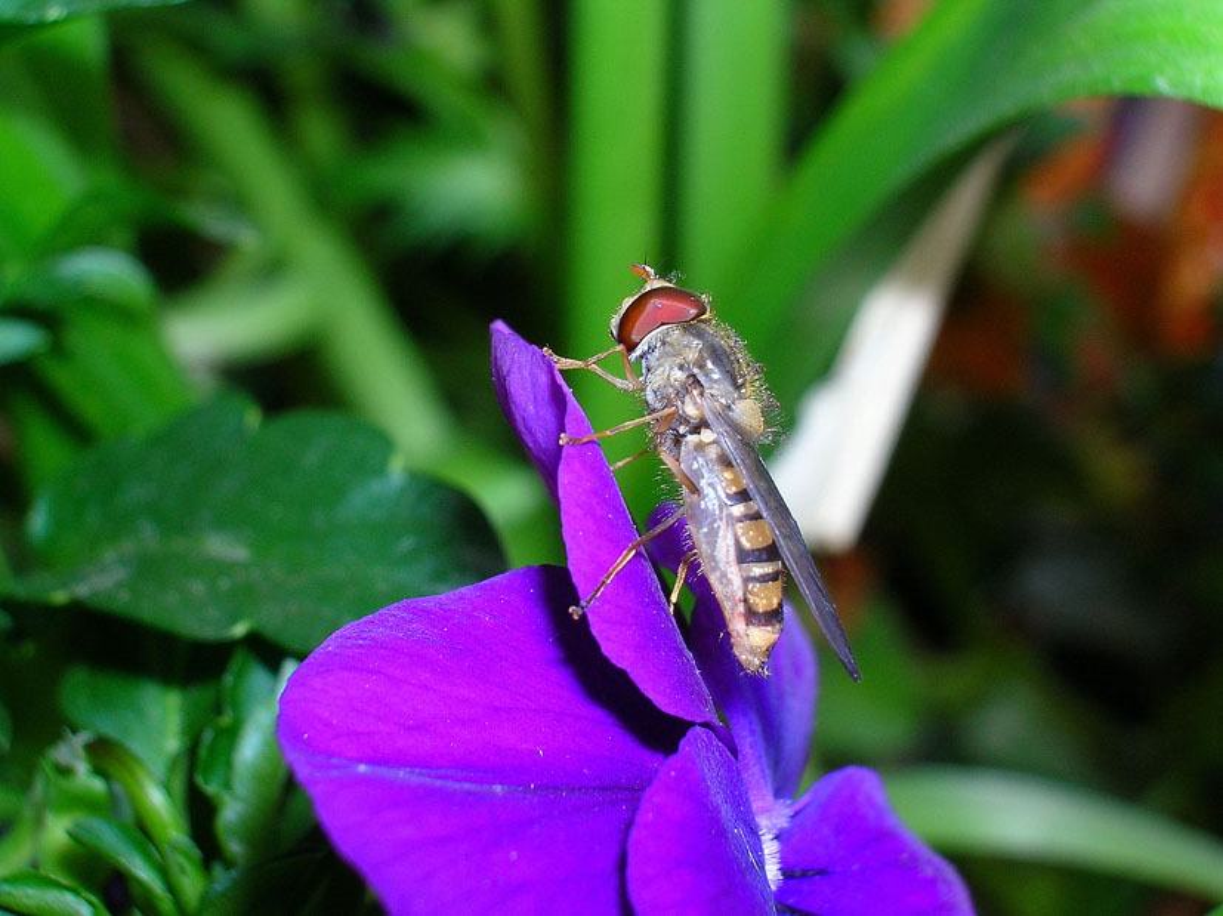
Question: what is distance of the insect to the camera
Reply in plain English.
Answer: Looks like 5 centimeters.

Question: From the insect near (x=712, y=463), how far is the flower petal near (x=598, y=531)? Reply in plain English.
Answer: That's roughly 1 centimeter.

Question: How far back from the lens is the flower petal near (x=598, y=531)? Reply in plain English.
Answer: Looks like 4 centimeters.

